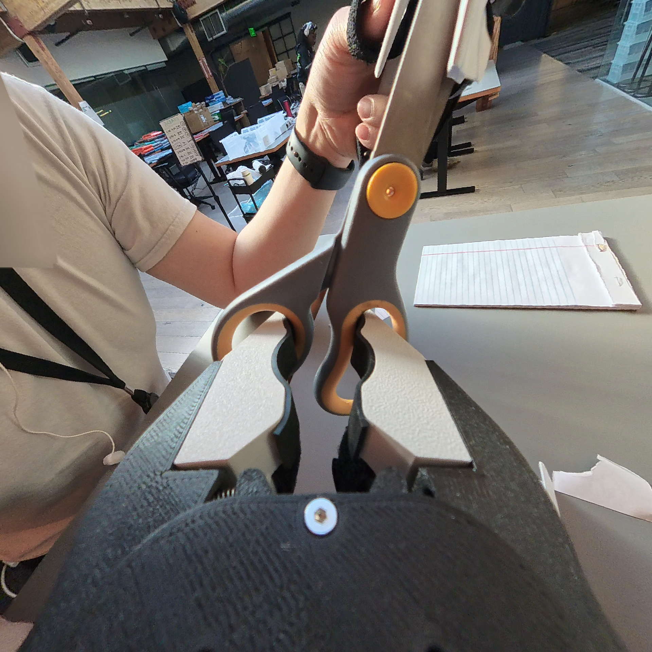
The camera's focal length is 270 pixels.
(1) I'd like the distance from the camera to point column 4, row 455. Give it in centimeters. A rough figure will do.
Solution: From where the picture was taken, point column 4, row 455 is about 25cm away.
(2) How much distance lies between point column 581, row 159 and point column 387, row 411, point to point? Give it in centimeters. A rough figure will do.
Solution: The distance separating point column 581, row 159 and point column 387, row 411 is roughly 353cm.
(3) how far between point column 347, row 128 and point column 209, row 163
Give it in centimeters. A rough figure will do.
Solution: Between point column 347, row 128 and point column 209, row 163, the distance is 532cm.
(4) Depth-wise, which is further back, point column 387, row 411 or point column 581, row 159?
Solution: Comparing point column 387, row 411 with point column 581, row 159, the object at greater depth is point column 581, row 159.
